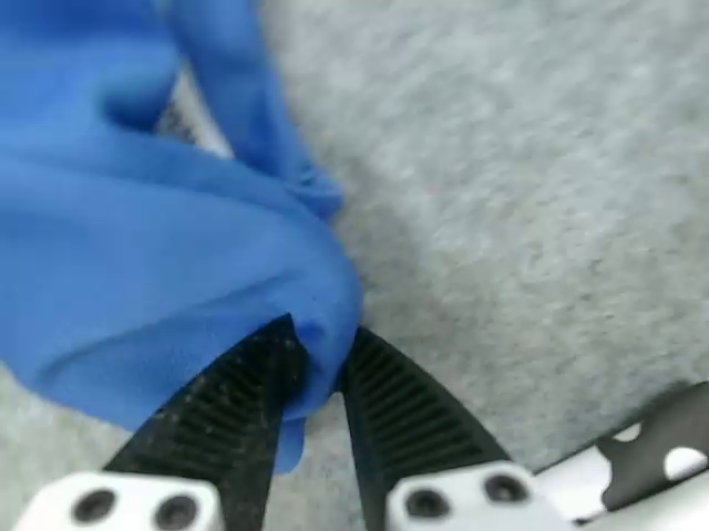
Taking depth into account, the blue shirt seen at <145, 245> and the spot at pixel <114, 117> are 1 inch apart.
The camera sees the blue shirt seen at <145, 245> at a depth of 4 inches.
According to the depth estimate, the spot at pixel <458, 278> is 5 inches from the camera.
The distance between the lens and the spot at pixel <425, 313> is 5 inches.
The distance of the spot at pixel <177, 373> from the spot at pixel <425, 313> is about 2 inches.
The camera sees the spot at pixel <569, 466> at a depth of 5 inches.
